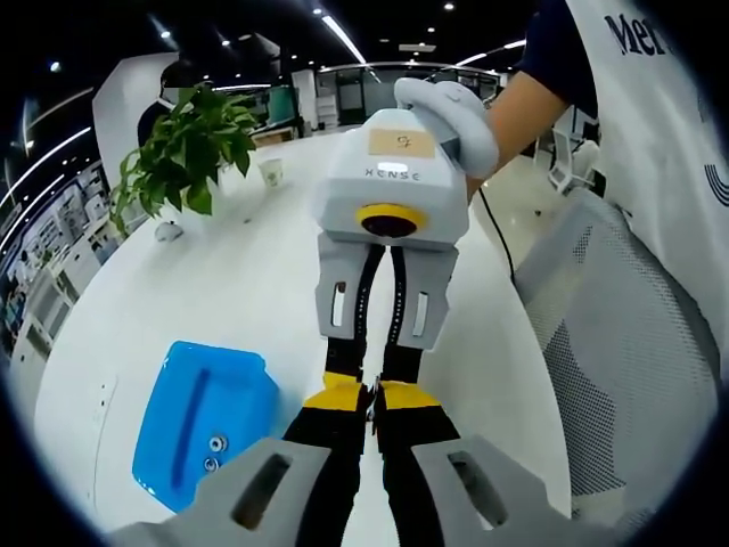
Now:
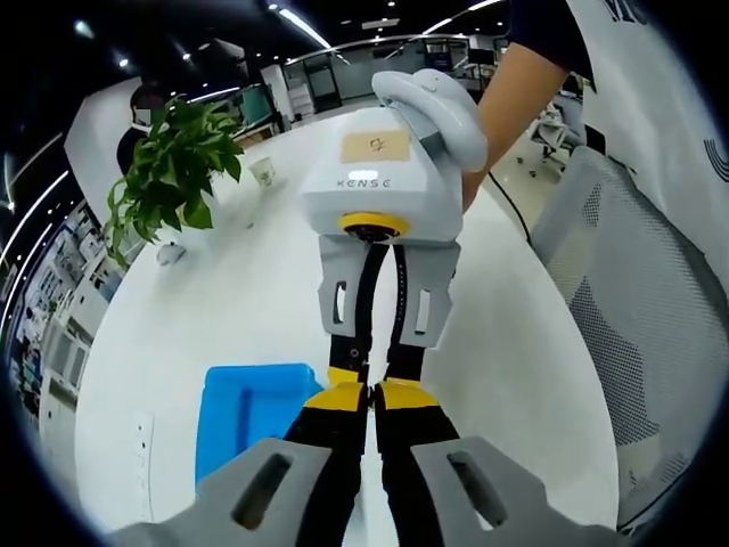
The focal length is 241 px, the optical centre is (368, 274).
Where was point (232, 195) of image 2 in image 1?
[237, 188]
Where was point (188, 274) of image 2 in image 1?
[181, 254]
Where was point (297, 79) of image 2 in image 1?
[328, 88]
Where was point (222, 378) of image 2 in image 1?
[185, 355]
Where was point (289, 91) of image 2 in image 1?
[318, 99]
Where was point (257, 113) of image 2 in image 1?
[281, 114]
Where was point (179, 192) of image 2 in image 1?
[187, 174]
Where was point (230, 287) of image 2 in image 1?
[215, 274]
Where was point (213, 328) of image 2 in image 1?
[191, 309]
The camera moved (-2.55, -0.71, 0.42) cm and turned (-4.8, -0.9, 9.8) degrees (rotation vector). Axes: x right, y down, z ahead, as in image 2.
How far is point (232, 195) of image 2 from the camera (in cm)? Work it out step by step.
Match in image 1: (237, 188)
Lens distortion: too large to triangulate
Estimated depth ≈ 66.0 cm
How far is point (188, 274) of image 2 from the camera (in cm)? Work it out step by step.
Match in image 1: (181, 254)
Lens distortion: too large to triangulate
Estimated depth ≈ 41.4 cm
